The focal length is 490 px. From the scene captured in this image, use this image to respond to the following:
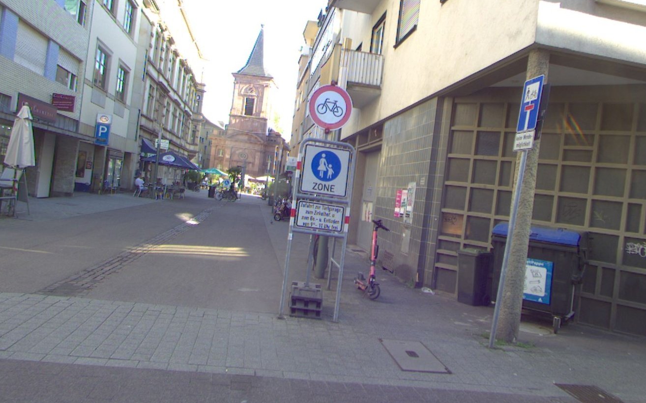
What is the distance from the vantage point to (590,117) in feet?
25.5

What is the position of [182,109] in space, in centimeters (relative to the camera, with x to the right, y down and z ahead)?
(-1472, -936, 5116)

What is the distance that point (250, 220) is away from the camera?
23300mm

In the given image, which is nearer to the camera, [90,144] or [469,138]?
[469,138]

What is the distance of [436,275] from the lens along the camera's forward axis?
30.1 feet

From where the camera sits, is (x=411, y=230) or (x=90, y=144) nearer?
(x=411, y=230)

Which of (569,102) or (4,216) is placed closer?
(569,102)

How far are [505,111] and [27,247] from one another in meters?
8.97

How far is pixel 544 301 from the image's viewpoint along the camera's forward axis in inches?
275

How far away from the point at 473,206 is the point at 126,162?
94.1ft

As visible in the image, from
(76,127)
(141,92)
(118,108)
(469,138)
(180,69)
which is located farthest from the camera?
(180,69)

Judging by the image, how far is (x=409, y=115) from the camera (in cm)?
1086

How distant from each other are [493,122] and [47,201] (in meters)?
18.2

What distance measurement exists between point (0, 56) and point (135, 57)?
16324 mm

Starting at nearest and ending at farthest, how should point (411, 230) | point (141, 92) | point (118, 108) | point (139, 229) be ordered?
1. point (411, 230)
2. point (139, 229)
3. point (118, 108)
4. point (141, 92)

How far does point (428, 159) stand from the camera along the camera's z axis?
936 cm

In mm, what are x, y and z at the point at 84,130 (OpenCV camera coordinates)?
(-11288, -3236, 23171)

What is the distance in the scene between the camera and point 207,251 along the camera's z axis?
11368 mm

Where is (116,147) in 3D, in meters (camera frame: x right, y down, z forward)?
(-12.17, -3.13, 28.90)

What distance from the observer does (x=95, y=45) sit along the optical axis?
23.1 metres

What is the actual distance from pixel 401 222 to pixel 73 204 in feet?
46.6

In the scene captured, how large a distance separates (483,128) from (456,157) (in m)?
0.70

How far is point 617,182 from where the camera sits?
7504 millimetres
